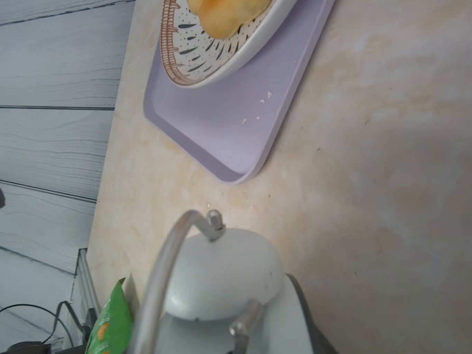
- Across and up/down, how far is the patterned bowl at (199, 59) from where the TCP is pointing? Reply in plain English.
- To face the patterned bowl head-on, the hand should translate 0.030 meters left and 0.096 meters up.
- Next target the lilac tray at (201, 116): what gripper-frame move gets the fingertips there? Reply in plain English.
- The TCP reaches the lilac tray after a tool-frame translation of 0.030 meters left, 0.048 meters up and 0.182 meters forward.
- how far do the fingers have to go forward to get to the patterned bowl
Reply in plain English.
- To be level with the patterned bowl, the gripper must still advance 0.182 meters.
